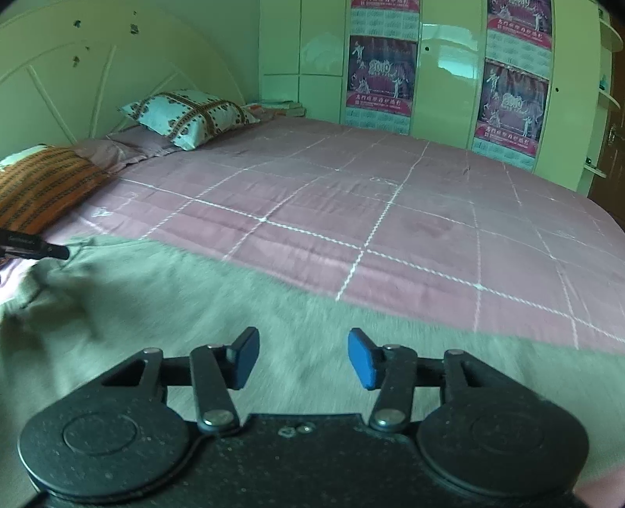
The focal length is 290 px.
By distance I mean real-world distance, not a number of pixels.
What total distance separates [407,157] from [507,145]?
3.031ft

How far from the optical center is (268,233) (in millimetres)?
442

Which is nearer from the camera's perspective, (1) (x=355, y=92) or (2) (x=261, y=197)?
(2) (x=261, y=197)

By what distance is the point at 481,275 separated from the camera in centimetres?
37.7

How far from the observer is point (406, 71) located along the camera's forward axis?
130.5cm

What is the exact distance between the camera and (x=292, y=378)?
0.235m

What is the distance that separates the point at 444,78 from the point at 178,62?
1367mm

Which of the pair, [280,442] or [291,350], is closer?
[280,442]

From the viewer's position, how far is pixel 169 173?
64.0 centimetres

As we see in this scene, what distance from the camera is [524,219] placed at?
1.874ft

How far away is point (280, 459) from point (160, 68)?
4.635 ft

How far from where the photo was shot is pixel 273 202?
53.0 centimetres

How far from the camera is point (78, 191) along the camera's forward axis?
0.480 metres

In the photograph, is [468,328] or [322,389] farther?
[468,328]

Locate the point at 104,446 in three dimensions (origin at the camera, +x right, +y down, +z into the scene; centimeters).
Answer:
(-4.2, 3.8, 4.0)

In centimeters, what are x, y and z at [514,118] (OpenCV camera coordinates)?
(113.2, -78.8, 114.8)

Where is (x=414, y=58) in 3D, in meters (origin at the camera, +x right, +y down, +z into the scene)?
(0.591, -1.133, 1.240)

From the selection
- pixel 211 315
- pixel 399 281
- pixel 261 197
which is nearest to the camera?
pixel 211 315

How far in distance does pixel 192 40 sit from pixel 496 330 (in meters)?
1.570

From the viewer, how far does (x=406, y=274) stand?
37.6 cm

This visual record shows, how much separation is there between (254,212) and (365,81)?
1.434 meters

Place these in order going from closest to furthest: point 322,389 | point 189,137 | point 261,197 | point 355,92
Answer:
1. point 322,389
2. point 261,197
3. point 189,137
4. point 355,92

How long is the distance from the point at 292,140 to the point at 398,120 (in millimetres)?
911
